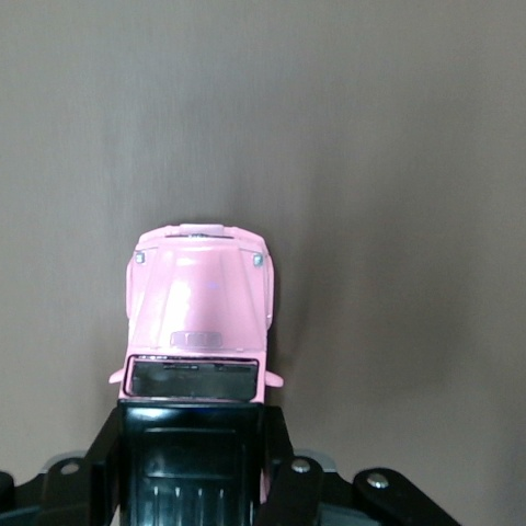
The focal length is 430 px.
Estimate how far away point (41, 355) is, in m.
0.17
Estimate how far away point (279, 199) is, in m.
0.16
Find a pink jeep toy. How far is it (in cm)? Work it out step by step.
Pixel: (198, 278)
Edge pixels: (195, 400), (199, 224)
Apparent size = sqrt((199 - 195)^2 + (400 - 224)^2) = 176 px
Physical size ≈ 5.7 cm
Depth = focal length * physical size / apparent size = 430 * 5.7 / 176 = 13.9 cm
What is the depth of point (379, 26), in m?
0.15
